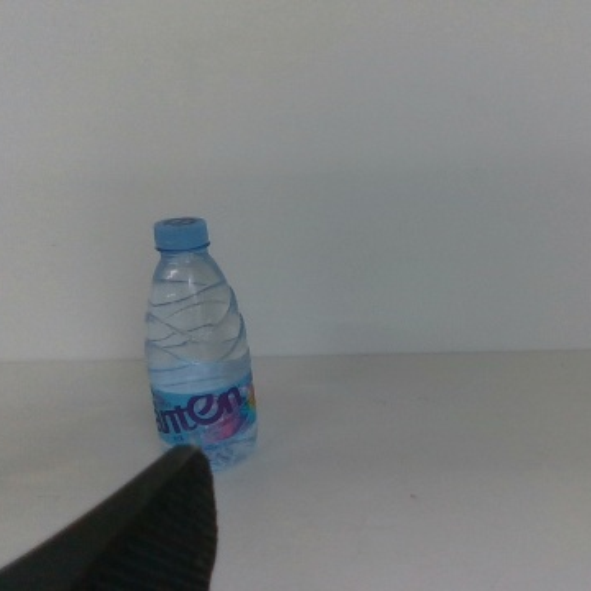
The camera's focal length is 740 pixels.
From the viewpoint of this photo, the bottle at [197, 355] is 46.7 centimetres away.
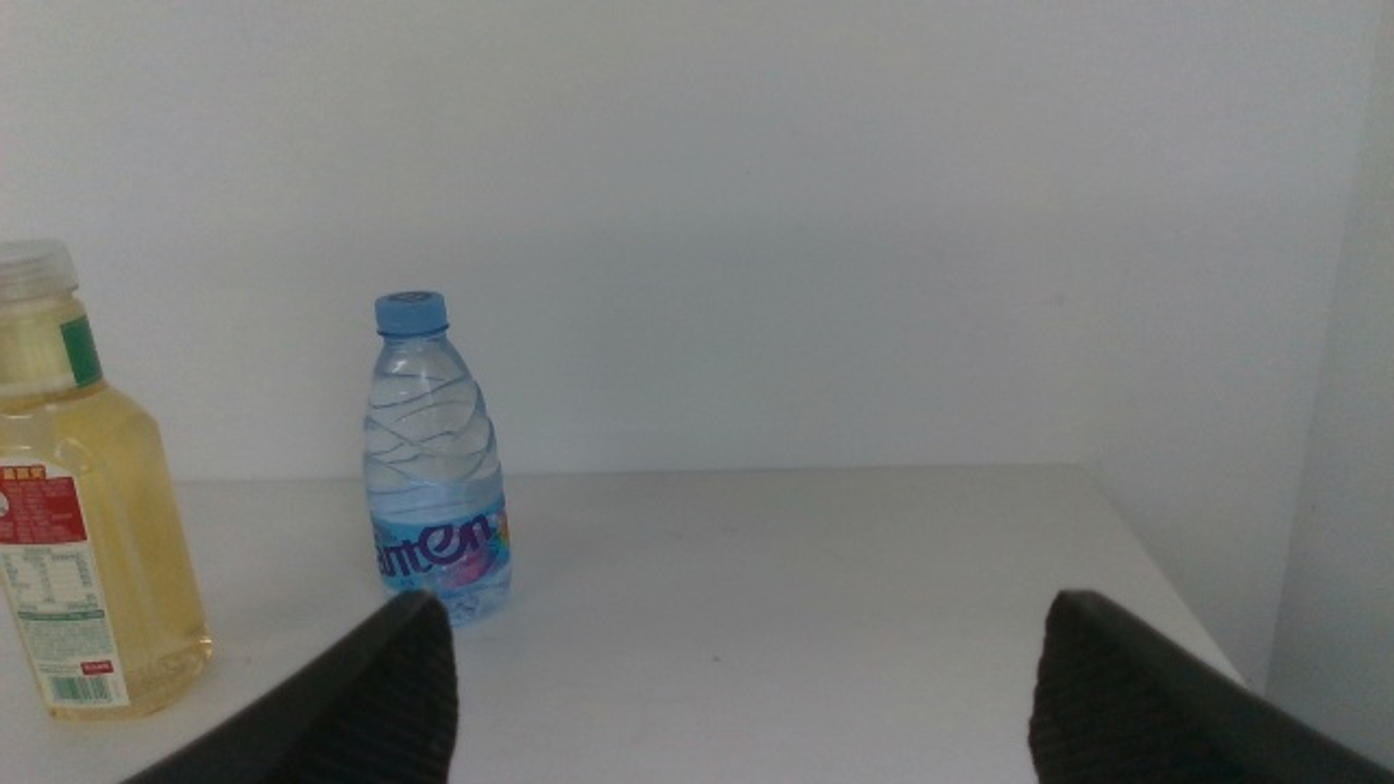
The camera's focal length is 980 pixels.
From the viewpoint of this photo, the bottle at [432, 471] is 46.7 centimetres away.
